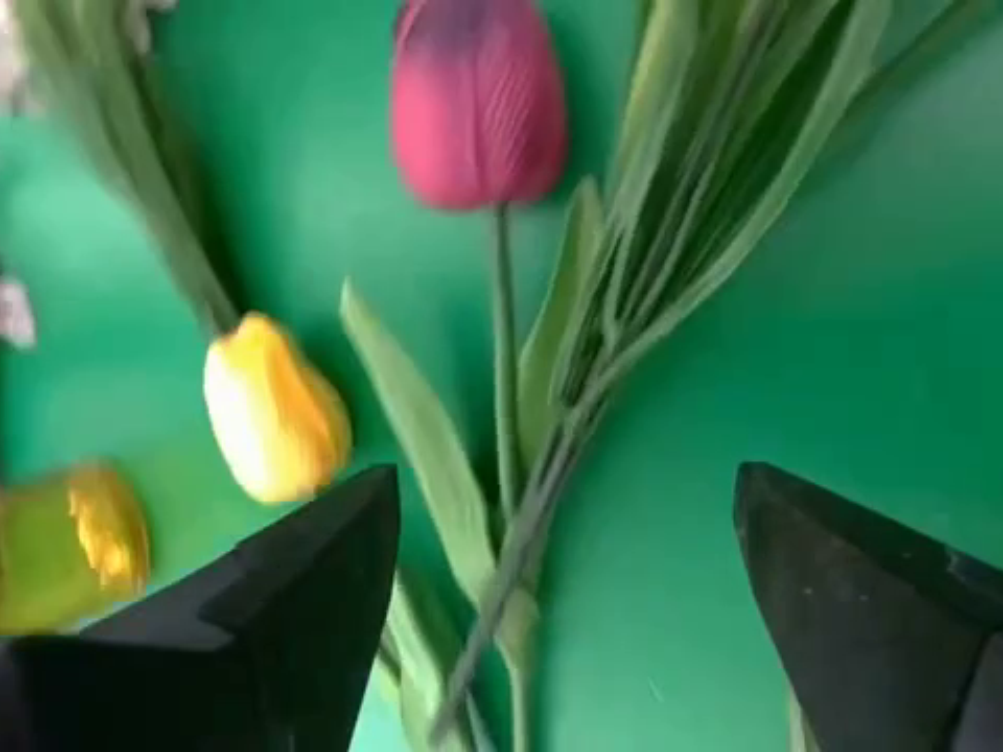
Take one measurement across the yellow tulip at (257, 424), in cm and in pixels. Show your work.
True span: about 3.5 cm
Edge pixels: (222, 454), (320, 372)
Span in the image = sqrt((320 - 222)^2 + (454 - 372)^2) = 128 px
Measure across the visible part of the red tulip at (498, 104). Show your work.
True span: about 3.3 cm
Edge pixels: (391, 104), (565, 104)
Span in the image = 565 - 391 = 174 px
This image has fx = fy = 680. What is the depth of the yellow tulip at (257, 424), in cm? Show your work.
Distance from the camera = focal length * true span / span in the image = 680 * 3.5 / 128 = 18.6 cm
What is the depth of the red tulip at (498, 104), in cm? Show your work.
Distance from the camera = focal length * true span / span in the image = 680 * 3.3 / 174 = 12.9 cm
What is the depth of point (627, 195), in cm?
12.9
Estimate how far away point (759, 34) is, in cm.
11.2
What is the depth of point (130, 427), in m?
0.26
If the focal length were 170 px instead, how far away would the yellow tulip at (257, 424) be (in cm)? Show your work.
Distance from the camera = focal length * true span / span in the image = 170 * 3.5 / 128 = 4.6 cm
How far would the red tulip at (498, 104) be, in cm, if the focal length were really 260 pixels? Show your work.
Distance from the camera = focal length * true span / span in the image = 260 * 3.3 / 174 = 4.9 cm
